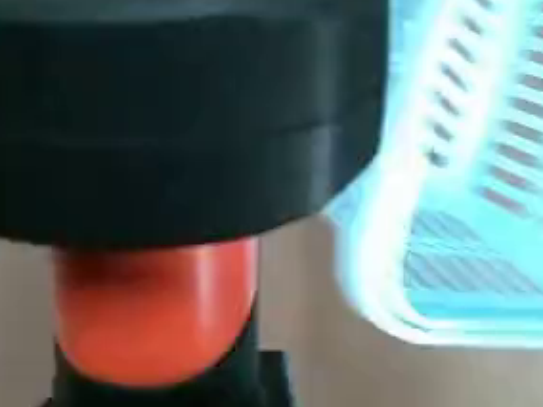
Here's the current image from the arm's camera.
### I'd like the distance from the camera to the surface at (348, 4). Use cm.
8.1 cm

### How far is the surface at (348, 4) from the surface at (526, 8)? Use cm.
50.4 cm

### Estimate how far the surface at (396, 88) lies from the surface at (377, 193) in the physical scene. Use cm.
5.9 cm

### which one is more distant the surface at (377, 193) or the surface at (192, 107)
the surface at (377, 193)

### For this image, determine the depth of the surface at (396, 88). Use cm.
38.6 cm

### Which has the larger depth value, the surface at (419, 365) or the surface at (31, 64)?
the surface at (419, 365)

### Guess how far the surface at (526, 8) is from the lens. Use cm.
53.8 cm

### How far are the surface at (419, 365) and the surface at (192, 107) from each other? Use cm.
61.9 cm

